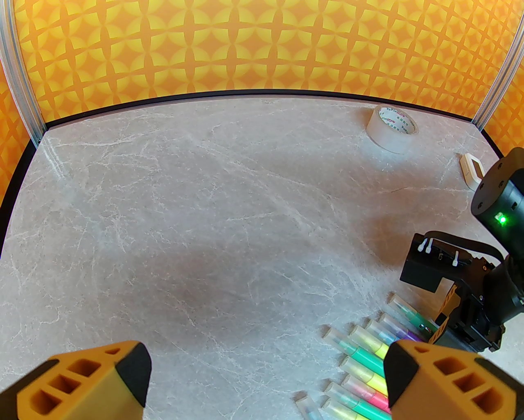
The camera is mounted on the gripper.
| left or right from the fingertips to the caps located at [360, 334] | right |
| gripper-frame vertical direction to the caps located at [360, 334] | down |
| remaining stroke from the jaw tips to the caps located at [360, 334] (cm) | 10.9 |
